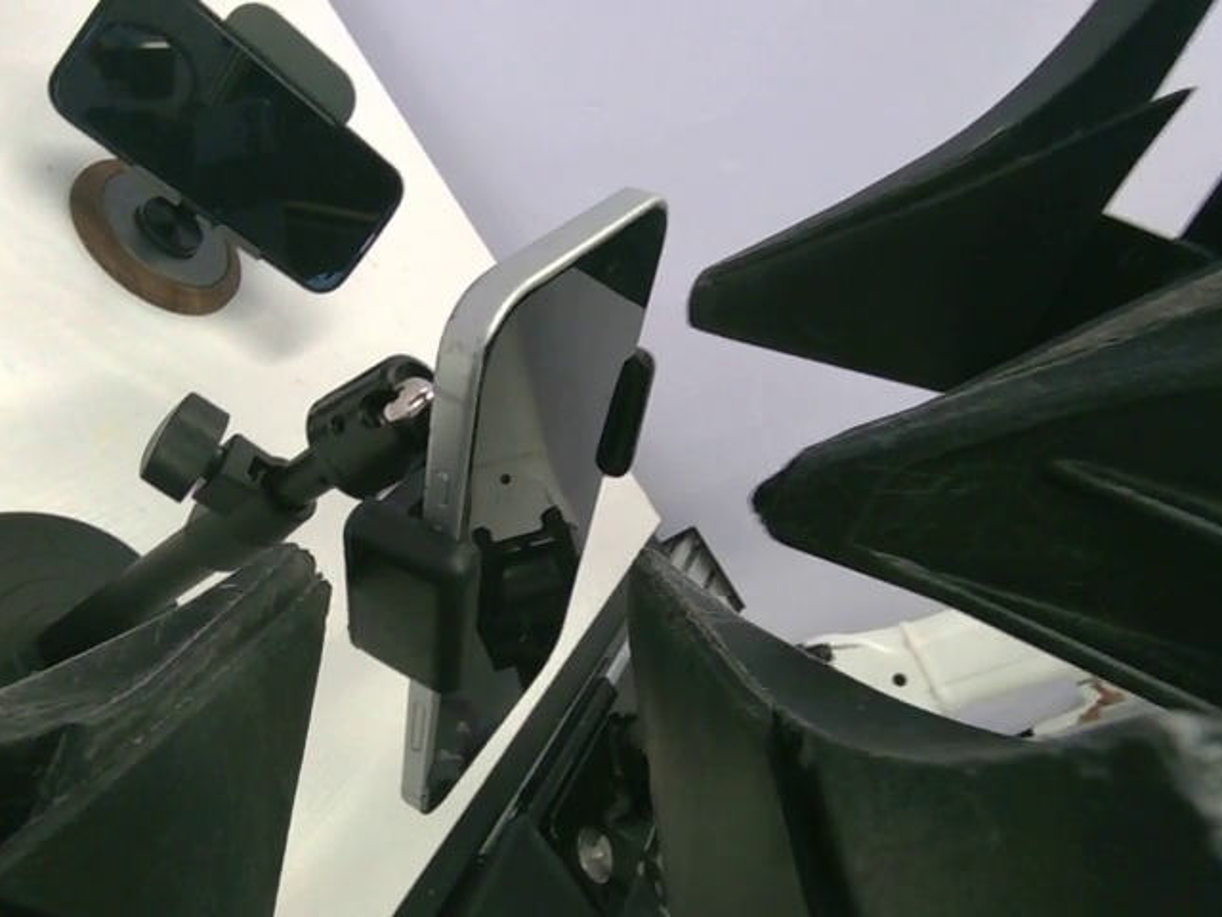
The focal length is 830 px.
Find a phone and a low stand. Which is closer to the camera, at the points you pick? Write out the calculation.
Phone: pixel (163, 86), depth ≈ 35.6 cm
Low stand: pixel (157, 247), depth ≈ 42.1 cm
Compare the depths: 35.6 < 42.1
Closer to the camera: phone
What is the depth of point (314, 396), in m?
0.477
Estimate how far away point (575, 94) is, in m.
0.713
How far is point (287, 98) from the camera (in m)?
0.377
